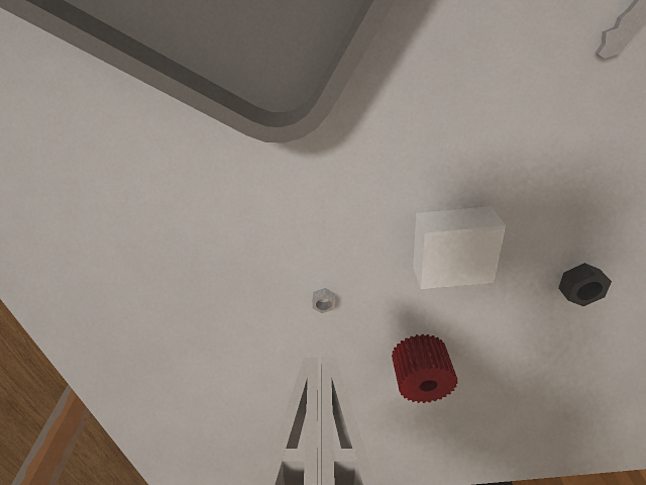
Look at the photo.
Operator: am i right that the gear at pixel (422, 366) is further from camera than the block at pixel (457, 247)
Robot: Yes.
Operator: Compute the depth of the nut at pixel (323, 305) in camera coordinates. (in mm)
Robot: About 179 millimeters.
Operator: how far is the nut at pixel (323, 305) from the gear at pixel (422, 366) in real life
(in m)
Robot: About 0.05 meters.
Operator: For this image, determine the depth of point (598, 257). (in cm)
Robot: About 17 centimeters.
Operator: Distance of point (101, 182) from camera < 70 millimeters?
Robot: No.
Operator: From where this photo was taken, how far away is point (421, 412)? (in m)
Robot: About 0.24 meters.
